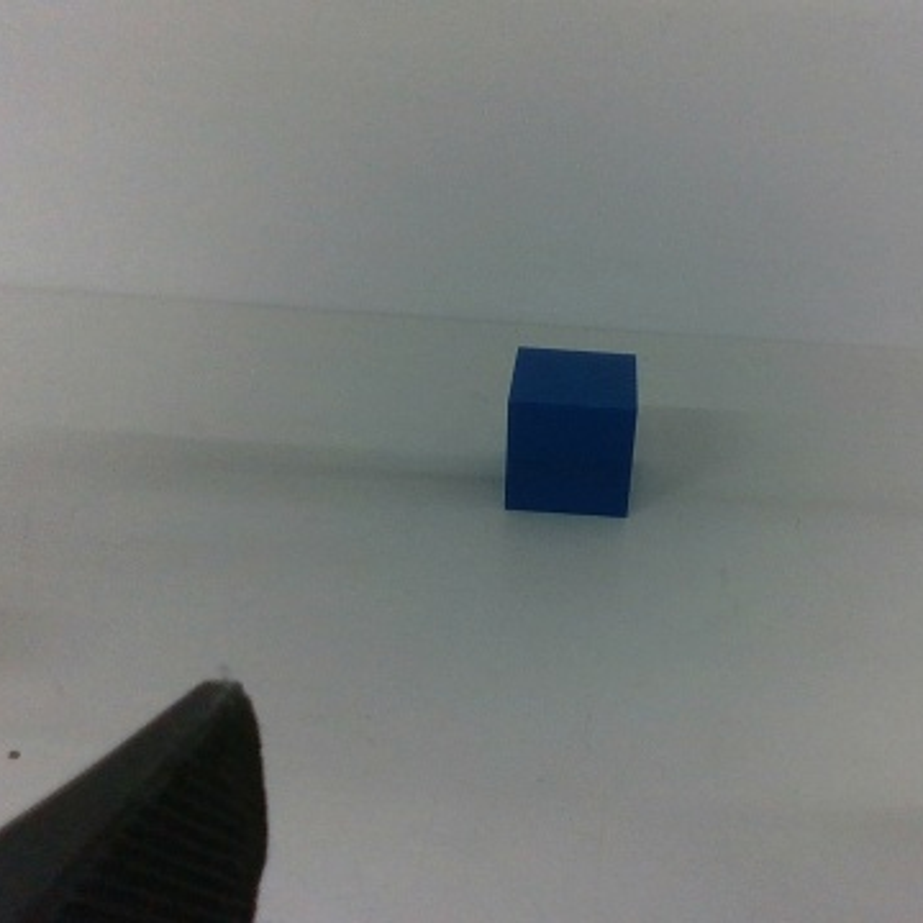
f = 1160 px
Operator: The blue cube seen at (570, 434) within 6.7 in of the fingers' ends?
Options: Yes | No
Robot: No
